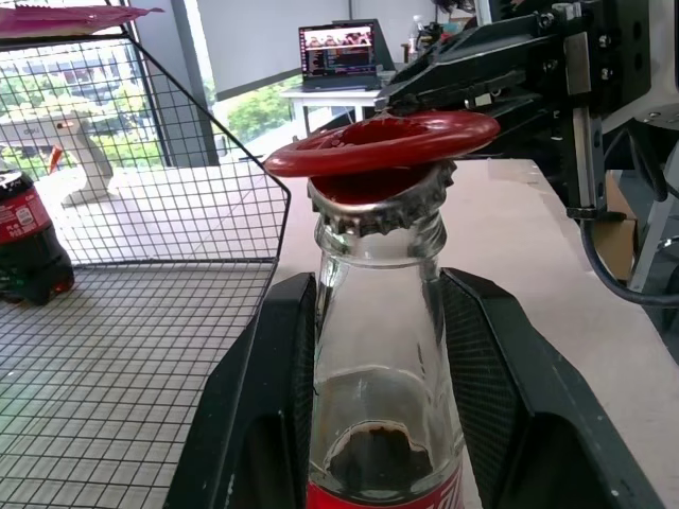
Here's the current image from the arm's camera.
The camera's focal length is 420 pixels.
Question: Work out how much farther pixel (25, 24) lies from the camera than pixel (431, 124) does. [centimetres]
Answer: 12.7 cm

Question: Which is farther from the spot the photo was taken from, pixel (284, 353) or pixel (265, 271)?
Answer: pixel (265, 271)

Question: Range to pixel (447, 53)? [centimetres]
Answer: 12.0 cm

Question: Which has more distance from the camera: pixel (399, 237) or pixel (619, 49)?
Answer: pixel (619, 49)

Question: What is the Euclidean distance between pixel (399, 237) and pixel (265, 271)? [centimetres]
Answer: 28.6 cm

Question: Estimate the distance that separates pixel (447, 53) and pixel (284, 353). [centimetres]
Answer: 9.8 cm

